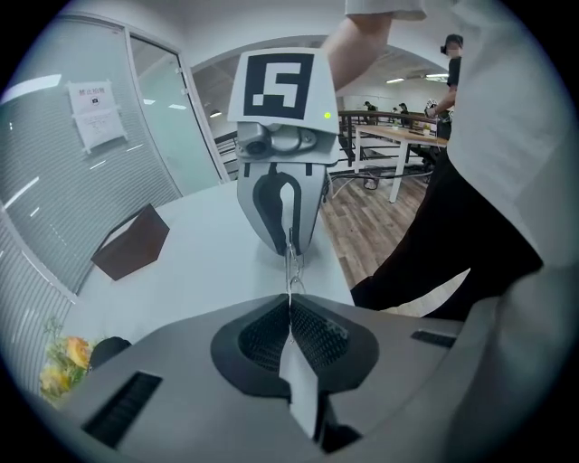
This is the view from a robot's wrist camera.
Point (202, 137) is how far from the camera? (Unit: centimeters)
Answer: 149.1 cm.
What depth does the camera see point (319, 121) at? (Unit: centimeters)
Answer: 8.1 cm.
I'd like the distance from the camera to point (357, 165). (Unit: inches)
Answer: 74.3 in.
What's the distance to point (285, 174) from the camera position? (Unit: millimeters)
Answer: 130 mm.
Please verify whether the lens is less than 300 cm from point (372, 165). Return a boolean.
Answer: True
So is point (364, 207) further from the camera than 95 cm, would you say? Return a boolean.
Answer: True
